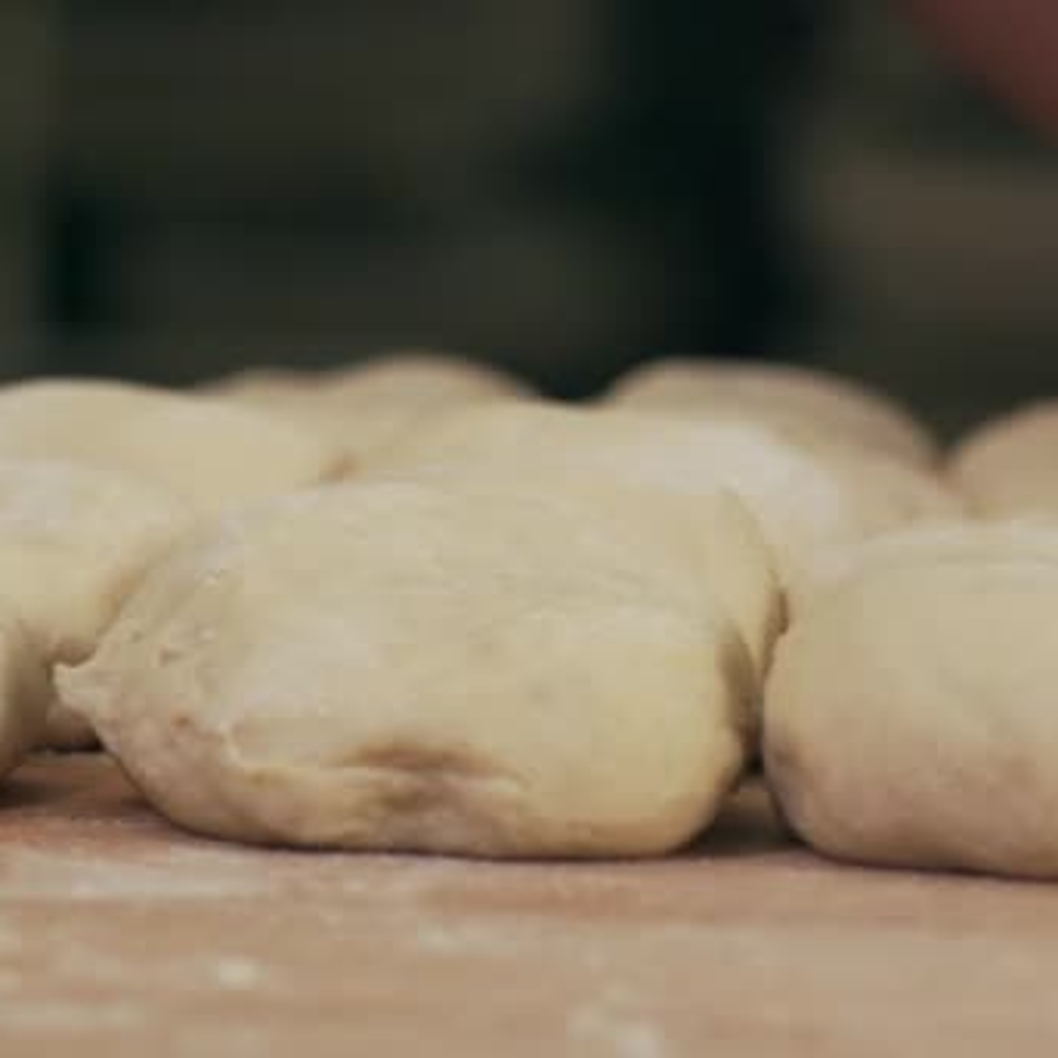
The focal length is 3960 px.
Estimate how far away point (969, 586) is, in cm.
80.6
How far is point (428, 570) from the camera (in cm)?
82.0
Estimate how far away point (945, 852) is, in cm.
78.1
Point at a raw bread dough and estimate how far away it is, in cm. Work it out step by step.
Location: (431, 672)
Opposite edges: (60, 679), (753, 672)
Apparent size = sqrt((753 - 60)^2 + (679 - 672)^2) = 693 px
Actual size: about 14.0 cm
Distance from the camera = focal length * actual size / apparent size = 3960 * 14.0 / 693 = 80.0 cm
